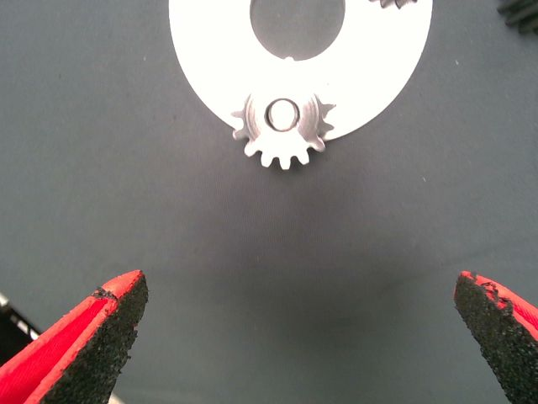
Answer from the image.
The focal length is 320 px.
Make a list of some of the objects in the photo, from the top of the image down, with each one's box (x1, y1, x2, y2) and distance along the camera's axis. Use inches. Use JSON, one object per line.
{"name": "white ring", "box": [169, 0, 432, 141], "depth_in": 6.5}
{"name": "silver metal gear", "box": [232, 92, 335, 170], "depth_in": 6.0}

